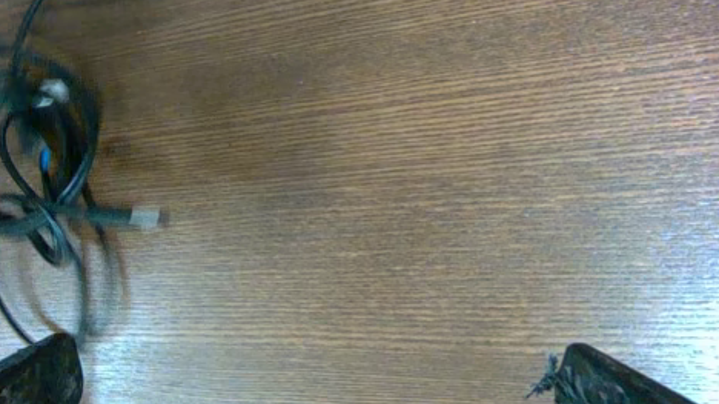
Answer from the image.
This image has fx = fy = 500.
From the viewpoint of this photo, the spot at (650, 28) is 20 cm away.
Relative to the camera, the spot at (165, 394) sits at a depth of 25 cm.
Between the spot at (540, 68) and the spot at (180, 372), the lens is nearest to the spot at (540, 68).
